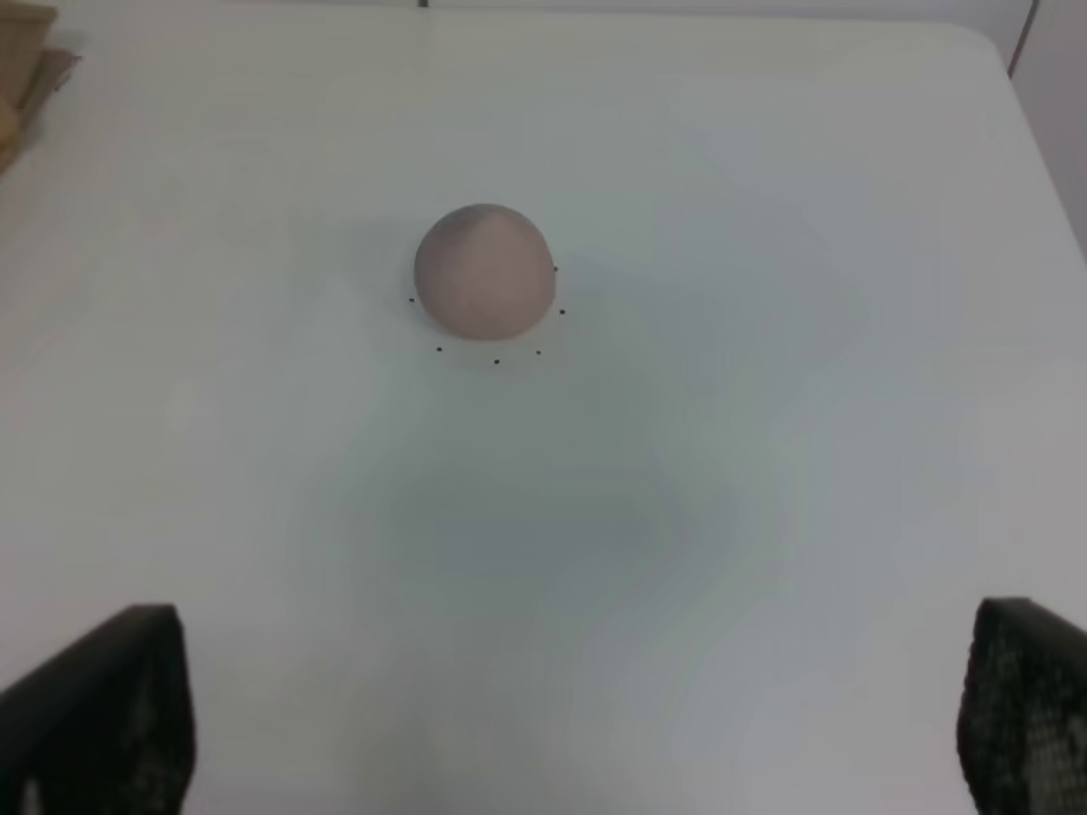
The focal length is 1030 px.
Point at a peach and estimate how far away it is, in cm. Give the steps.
Location: (488, 267)
Opposite edges: (415, 272), (554, 272)
Apparent span = 554 - 415 = 139 px
Real span ~ 6.6 cm
Depth = focal length * real span / apparent span = 1030 * 6.6 / 139 = 48.9 cm
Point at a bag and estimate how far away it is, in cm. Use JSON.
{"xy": [26, 77], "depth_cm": 56.4}
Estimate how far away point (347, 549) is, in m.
0.422
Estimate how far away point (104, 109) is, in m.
0.604
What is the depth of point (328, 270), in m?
0.527
